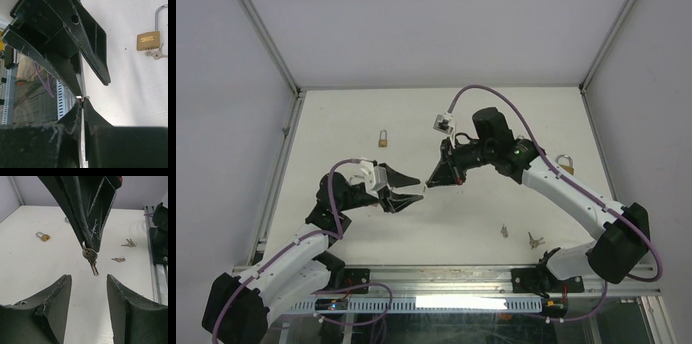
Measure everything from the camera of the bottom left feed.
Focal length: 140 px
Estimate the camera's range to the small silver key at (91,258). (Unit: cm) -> Roughly 14.3cm
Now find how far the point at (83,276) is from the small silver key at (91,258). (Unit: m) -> Roughly 0.286m
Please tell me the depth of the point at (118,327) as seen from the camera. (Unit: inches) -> Roughly 3.5in
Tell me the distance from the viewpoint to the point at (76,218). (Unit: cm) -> Roughly 13.5cm
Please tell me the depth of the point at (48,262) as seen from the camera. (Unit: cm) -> Roughly 48.2cm
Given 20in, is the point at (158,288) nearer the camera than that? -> Yes
